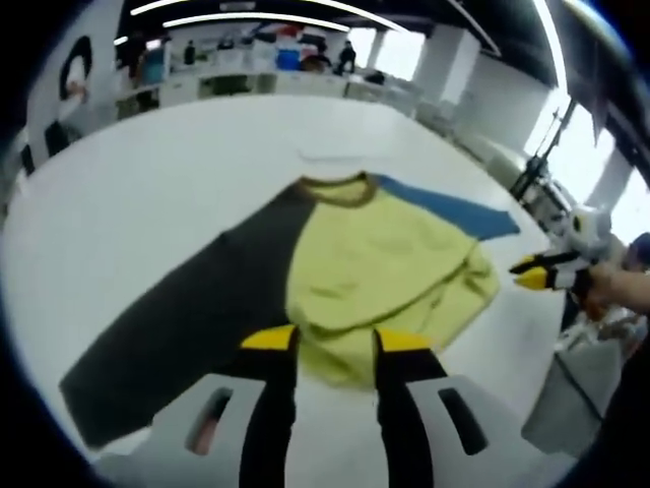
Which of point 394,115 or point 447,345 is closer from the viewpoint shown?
point 447,345

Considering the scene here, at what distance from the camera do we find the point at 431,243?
291mm

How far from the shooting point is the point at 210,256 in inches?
8.04

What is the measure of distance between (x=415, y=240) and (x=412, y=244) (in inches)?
0.43

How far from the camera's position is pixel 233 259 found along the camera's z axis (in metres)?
0.208

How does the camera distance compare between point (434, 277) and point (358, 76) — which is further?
point (358, 76)

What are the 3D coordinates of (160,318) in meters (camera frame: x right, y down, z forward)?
(-0.162, 0.075, 0.144)

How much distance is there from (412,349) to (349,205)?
0.247 metres

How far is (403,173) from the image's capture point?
441 millimetres

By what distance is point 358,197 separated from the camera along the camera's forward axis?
32.6cm

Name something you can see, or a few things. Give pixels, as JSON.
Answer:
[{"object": "white table", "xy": [142, 163]}]

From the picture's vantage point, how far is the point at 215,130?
415 mm

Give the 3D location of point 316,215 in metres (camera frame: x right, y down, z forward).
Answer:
(-0.022, -0.031, 0.281)

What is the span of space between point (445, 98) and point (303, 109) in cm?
403.8

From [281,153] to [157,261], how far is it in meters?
0.296

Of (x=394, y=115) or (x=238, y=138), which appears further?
(x=394, y=115)

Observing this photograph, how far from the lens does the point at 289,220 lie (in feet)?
0.871

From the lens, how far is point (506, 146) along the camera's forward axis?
303.5 centimetres
